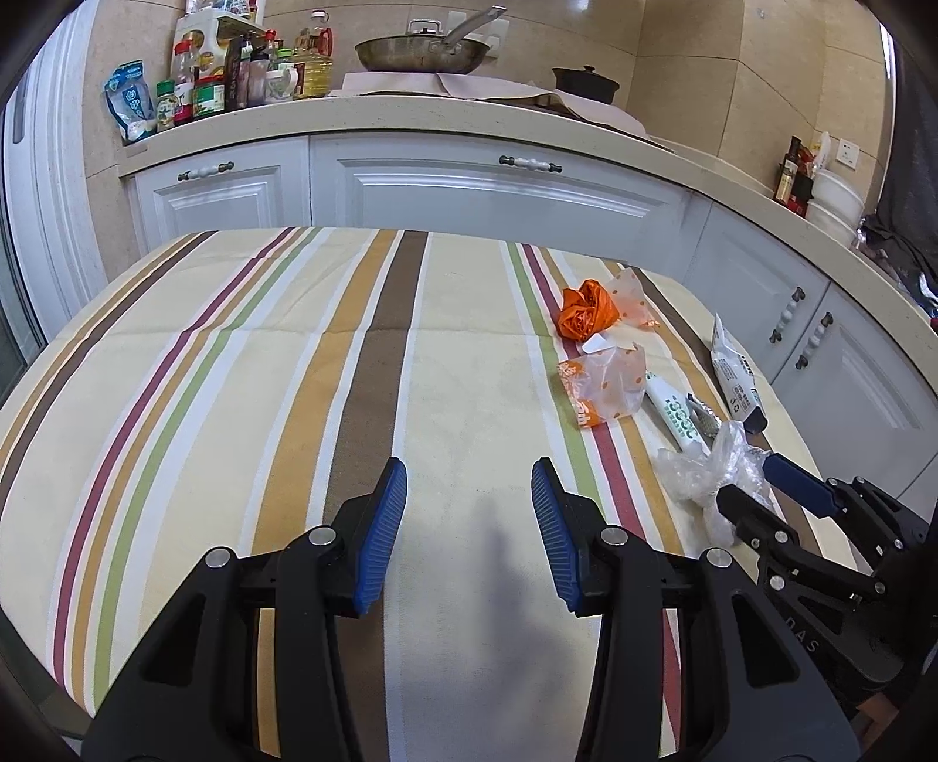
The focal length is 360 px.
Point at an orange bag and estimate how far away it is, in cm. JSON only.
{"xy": [587, 310], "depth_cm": 26.2}
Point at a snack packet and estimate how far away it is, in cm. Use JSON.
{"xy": [604, 384], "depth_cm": 20.6}
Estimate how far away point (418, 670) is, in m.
0.104
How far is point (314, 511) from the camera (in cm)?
14.8
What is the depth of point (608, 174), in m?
0.593
